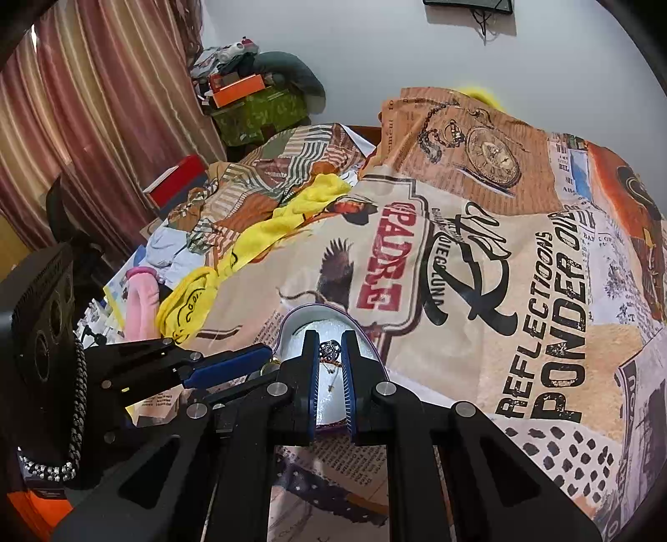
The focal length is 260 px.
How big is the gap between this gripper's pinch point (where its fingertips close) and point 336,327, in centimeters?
7.1

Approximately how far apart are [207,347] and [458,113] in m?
0.573

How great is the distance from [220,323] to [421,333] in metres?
0.215

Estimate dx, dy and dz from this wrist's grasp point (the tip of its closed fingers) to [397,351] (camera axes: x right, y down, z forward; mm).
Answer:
(57, 25, 68)

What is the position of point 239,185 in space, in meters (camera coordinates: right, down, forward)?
(-0.272, -0.287, 0.753)

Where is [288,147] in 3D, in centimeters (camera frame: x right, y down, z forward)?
(-14.3, -49.5, 90.3)

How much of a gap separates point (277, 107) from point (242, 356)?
152.2 cm

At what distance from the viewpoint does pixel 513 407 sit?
0.429 feet

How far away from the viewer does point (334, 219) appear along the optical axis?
0.273m

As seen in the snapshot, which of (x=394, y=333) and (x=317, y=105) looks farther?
(x=317, y=105)

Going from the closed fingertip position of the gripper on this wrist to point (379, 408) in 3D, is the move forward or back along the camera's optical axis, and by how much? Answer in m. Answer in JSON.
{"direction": "back", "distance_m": 0.055}

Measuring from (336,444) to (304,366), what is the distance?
0.109 metres

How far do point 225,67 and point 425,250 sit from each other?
5.007ft

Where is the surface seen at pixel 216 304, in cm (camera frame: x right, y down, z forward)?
(-13.9, 3.7, 30.9)

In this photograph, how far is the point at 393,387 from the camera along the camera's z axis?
79 mm

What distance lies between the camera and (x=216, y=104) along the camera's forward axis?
1072 mm

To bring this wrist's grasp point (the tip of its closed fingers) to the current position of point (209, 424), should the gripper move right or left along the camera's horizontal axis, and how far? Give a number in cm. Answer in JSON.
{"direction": "left", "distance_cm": 3.6}

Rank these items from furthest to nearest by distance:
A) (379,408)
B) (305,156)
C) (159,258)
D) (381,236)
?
(305,156)
(159,258)
(381,236)
(379,408)

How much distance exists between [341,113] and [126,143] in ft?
4.447

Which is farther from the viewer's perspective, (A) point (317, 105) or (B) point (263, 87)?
(A) point (317, 105)

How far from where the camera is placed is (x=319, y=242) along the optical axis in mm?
258

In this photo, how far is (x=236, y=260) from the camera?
401 millimetres

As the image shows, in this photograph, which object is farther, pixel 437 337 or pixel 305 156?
pixel 305 156

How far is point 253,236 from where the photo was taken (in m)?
0.403

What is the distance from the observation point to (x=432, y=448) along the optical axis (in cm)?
5.1

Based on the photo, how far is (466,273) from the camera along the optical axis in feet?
0.678

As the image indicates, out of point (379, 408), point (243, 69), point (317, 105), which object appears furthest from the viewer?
point (317, 105)
